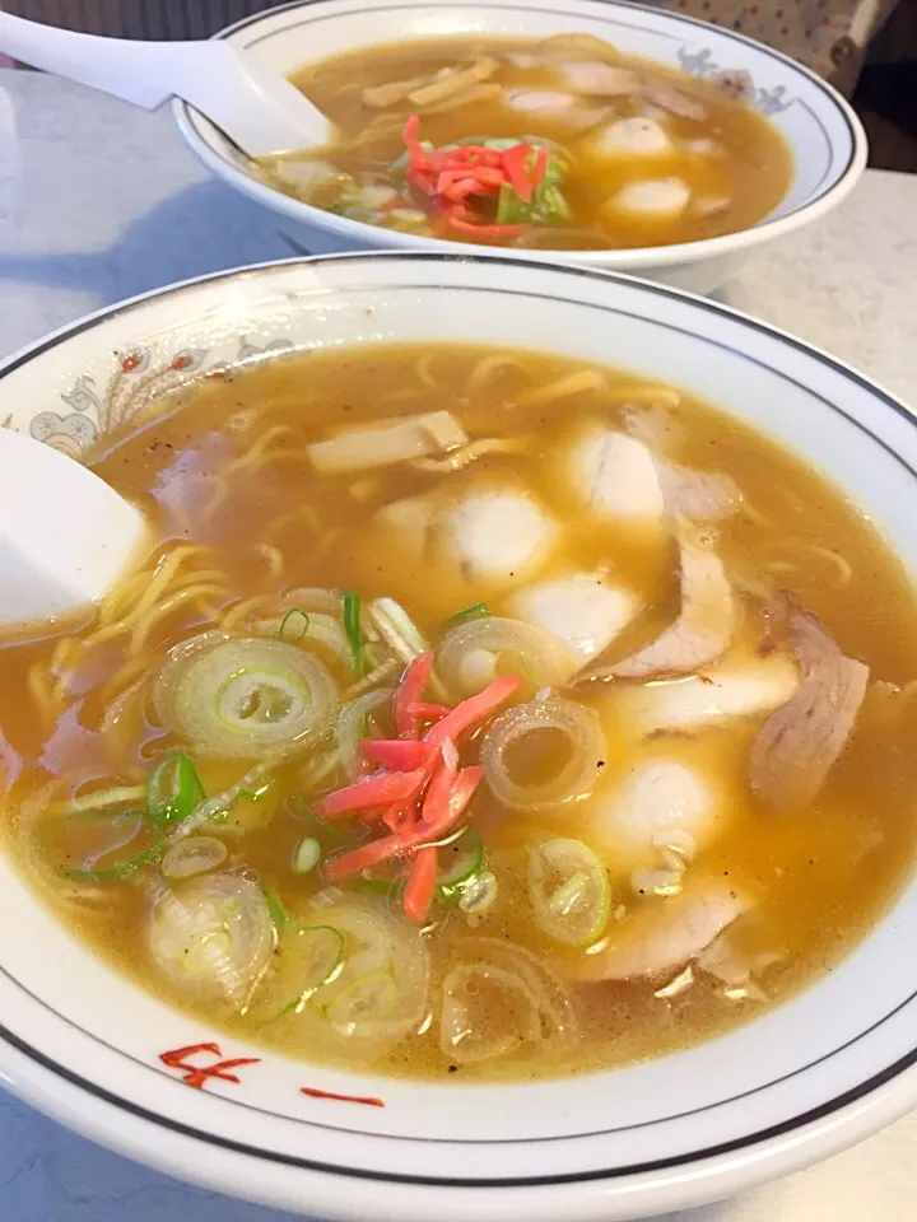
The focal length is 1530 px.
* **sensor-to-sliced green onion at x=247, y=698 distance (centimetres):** 27
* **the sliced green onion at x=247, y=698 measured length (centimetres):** 3
